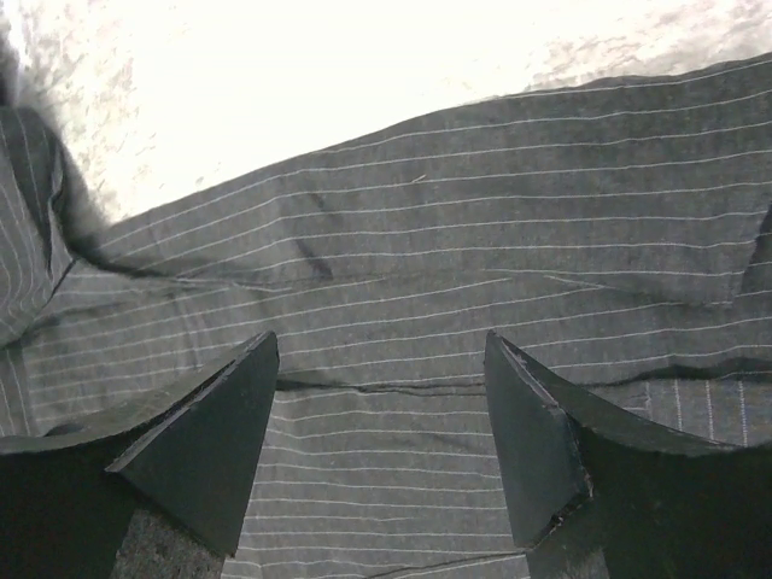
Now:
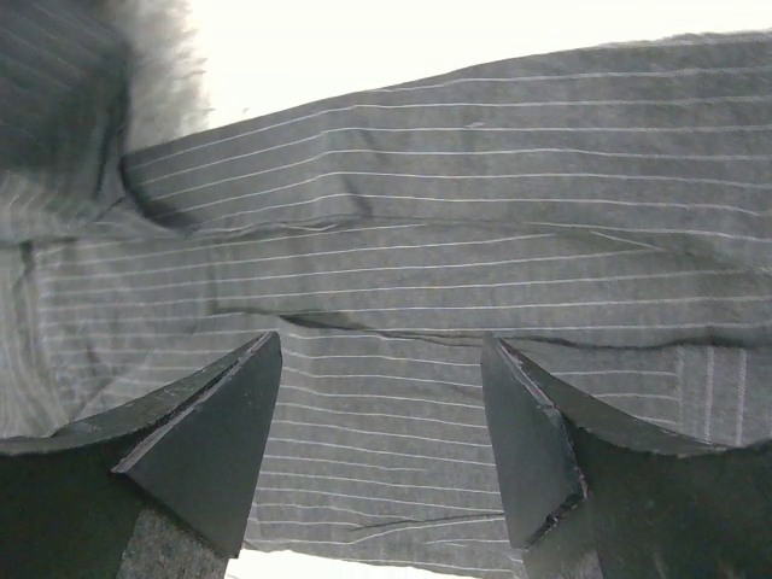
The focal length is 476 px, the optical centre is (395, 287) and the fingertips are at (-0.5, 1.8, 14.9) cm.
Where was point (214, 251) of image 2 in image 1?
[188, 320]
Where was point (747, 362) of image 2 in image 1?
[711, 393]
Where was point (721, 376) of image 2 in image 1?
[689, 409]
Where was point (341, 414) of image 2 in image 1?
[330, 471]
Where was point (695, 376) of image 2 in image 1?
[664, 410]
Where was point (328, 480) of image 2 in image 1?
[326, 535]
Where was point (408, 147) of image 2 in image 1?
[357, 206]
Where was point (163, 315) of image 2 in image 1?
[148, 385]
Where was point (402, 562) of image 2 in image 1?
out of view
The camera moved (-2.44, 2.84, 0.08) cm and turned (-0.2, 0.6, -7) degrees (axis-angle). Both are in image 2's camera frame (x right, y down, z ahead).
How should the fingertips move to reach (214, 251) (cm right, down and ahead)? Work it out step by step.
Match in image 1: (188, 320)
Lens distortion: small
Corrected for the turn = (188, 320) rotated by (0.2, -0.6, 7) degrees = (180, 293)
Parallax in y = 293 - 251 = 42 px
Pixels from centre = 293 - 287 = 6 px
Depth = (focal length * move down - pixels from centre * move ahead) / parallax = (476 * 2.84 - 6 * 0.08) / 42 = (1351.84 - 0.48) / 42 = 1351.36 / 42 = 32.2 cm
Right of the camera = (x - centre x) * depth / focal length = (214 - 395) * 32.2 / 476 = -12.2 cm
Down from the camera = (y - centre y) * depth / focal length = (251 - 287) * 32.2 / 476 = -2.4 cm
From the fingertips = (right, down, depth) - fingertips = (-12.2, -2.4, 32.2) - (-0.5, 1.8, 14.9) = (-11.7, -4.2, 17.3) cm
Is that point where the fingertips would close? no
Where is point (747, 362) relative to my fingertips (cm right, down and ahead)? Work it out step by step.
Match in image 1: (711, 393)
Lens distortion: small
Corrected for the turn = (711, 393) rotated by (0.2, -0.6, 7) degrees = (689, 428)
Parallax in y = 428 - 362 = 66 px
Pixels from centre = 428 - 287 = 141 px
Depth = (focal length * move down - pixels from centre * move ahead) / parallax = (476 * 2.84 - 141 * 0.08) / 66 = (1351.84 - 11.28) / 66 = 1340.56 / 66 = 20.3 cm
Right of the camera: about 15.2 cm
Down from the camera: about 3.3 cm
From the fingertips = (right, down, depth) - fingertips = (15.2, 3.3, 20.3) - (-0.5, 1.8, 14.9) = (15.7, 1.5, 5.4) cm
Is that point where the fingertips would close? no
